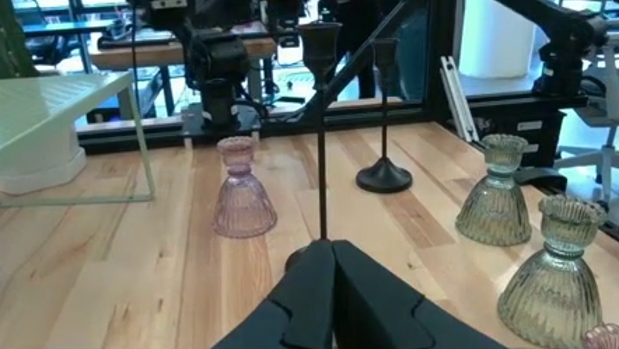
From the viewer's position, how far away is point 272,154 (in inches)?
27.04

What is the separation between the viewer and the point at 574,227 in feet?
0.977

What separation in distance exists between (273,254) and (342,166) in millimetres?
233

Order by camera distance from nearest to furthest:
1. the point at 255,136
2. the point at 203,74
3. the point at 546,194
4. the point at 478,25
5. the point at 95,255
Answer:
the point at 95,255
the point at 546,194
the point at 203,74
the point at 255,136
the point at 478,25

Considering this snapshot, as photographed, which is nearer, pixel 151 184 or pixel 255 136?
pixel 151 184

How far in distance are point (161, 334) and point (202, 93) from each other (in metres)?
0.459

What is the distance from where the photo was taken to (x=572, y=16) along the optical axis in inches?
29.82

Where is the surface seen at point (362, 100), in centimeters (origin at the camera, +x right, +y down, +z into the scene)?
(9.5, -13.5, 83.9)

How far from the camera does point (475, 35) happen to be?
392.7 centimetres

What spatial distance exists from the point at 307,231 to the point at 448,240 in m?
0.141

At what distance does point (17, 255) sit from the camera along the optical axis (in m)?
0.446

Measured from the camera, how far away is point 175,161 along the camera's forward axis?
67.8 cm

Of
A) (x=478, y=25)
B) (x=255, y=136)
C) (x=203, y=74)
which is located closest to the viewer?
(x=203, y=74)

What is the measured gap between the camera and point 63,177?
61.7 centimetres

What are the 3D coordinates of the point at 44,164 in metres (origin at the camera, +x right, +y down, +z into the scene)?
(-0.360, -0.013, 0.599)

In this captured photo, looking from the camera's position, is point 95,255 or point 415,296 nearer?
point 415,296

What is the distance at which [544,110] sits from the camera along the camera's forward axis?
81.6 cm

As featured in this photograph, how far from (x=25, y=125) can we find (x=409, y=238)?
34.7 centimetres

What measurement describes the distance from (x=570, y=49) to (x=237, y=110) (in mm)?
574

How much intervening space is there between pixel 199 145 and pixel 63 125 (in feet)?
1.265

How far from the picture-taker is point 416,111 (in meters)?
0.799

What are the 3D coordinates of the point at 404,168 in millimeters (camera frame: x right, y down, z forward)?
(123, -7, 601)
